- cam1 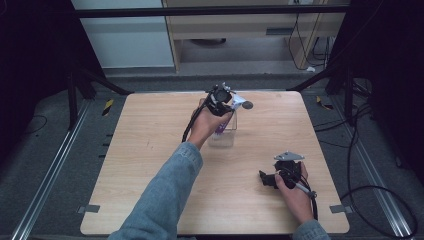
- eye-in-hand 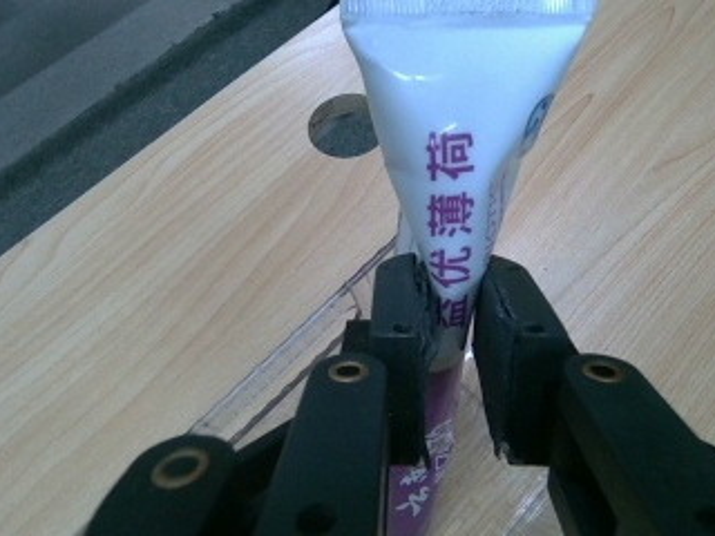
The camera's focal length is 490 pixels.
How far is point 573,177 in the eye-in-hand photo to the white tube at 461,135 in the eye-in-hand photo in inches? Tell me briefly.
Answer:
Close to 8.5 in.
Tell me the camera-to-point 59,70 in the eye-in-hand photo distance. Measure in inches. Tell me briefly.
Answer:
It's about 49.1 in away.
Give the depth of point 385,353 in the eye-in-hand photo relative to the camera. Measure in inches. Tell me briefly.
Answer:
About 3.1 in.
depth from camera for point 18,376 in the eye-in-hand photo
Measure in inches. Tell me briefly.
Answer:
Roughly 10.1 in from the viewpoint.
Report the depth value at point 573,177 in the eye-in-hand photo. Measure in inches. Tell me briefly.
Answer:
Point 573,177 in the eye-in-hand photo sits about 10.3 in away.
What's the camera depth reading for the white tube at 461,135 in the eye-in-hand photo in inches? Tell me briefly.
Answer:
It's roughly 2.9 in from the lens.
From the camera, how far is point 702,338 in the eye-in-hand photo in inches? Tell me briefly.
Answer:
Roughly 8.5 in from the viewpoint.
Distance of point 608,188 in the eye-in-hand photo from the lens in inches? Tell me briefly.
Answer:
It's roughly 10.0 in from the lens.
